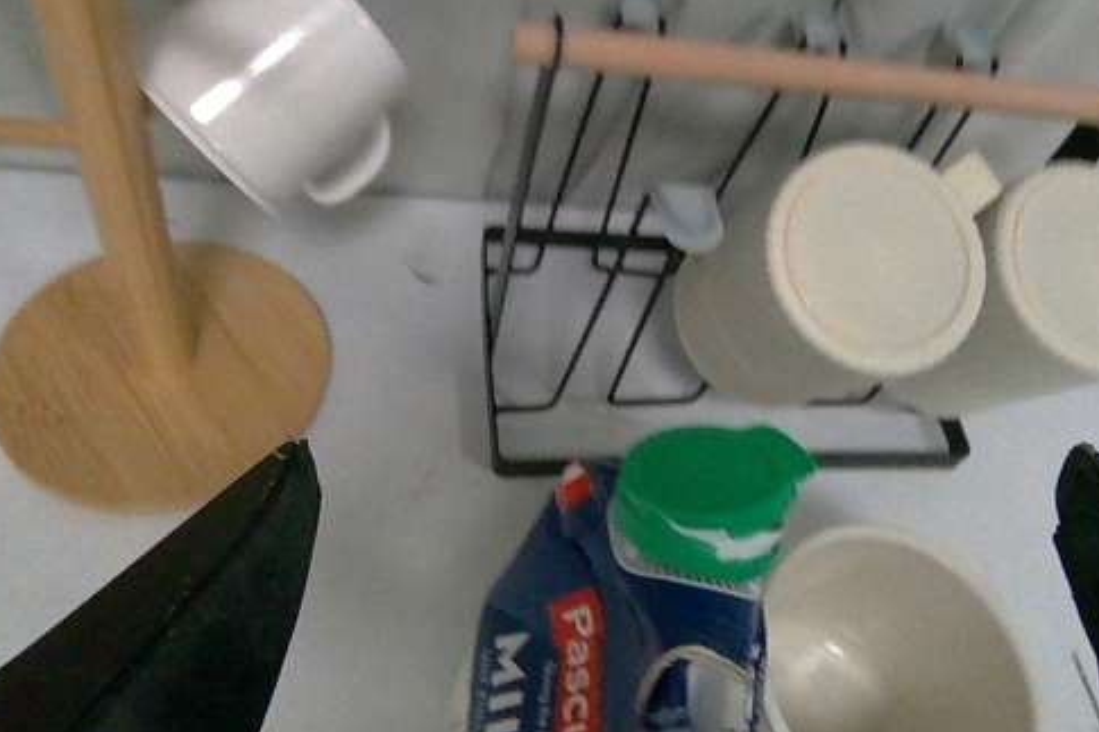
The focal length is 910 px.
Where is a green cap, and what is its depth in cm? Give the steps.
Location: (703, 495)
Edge pixels: (626, 456), (781, 524)
Span in pixels = sqrt((781 - 626)**2 + (524 - 456)**2) = 169 px
True span ~ 3.0 cm
Distance from the camera = focal length * true span / span in pixels = 910 * 3.0 / 169 = 16.2 cm
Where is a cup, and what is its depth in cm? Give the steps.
Location: (275, 71)
Edge pixels: (211, 158), (361, 7)
Span in pixels = sqrt((361 - 211)**2 + (158 - 7)**2) = 213 px
True span ~ 6.6 cm
Distance from the camera = focal length * true span / span in pixels = 910 * 6.6 / 213 = 28.2 cm
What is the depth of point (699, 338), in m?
0.34
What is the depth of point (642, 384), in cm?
41.7
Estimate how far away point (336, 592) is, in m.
0.33
